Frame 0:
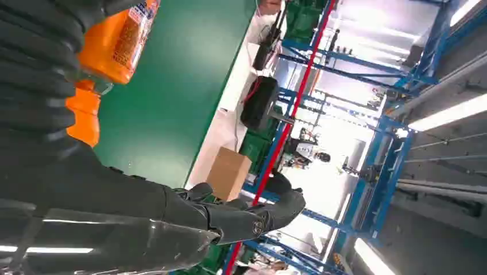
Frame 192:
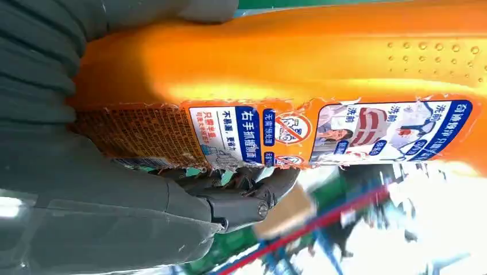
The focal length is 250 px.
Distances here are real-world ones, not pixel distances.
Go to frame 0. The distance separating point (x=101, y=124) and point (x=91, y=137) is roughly 10.8 centimeters.
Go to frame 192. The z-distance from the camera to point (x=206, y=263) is 246.5 centimeters.
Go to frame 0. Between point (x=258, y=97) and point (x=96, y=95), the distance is 92.4 centimeters.
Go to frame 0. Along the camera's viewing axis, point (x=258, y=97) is 120.5 centimeters out.
